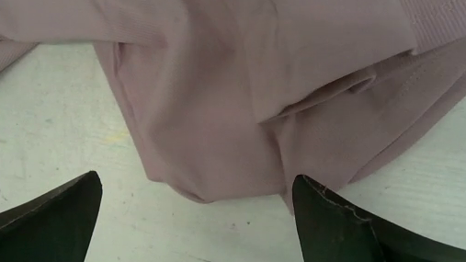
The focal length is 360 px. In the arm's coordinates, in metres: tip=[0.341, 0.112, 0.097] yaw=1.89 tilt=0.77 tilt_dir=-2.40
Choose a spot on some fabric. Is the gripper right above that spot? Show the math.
Fabric: at (272, 50)
Where the gripper would land: (237, 155)
Error right in the image ~ 0.019 m
Error up in the image ~ 0.057 m
Image right, in the arm's axes = (cos(yaw), sin(yaw)) = (cos(1.89), sin(1.89)) = (-0.314, 0.949)
Image up, in the arm's axes = (-sin(yaw), cos(yaw)) = (-0.949, -0.314)
Move = error right * image right + error up * image up = 0.019 * (-0.314, 0.949) + 0.057 * (-0.949, -0.314) = (-0.060, 0.000) m
Goal = tip + move = (0.341, 0.112) + (-0.060, 0.000) = (0.281, 0.112) m
Distance to move = sqrt((-0.060)**2 + 0.000**2) = 0.060 m
Lined up (within 0.02 m)? 0.060 >= 0.02, so no
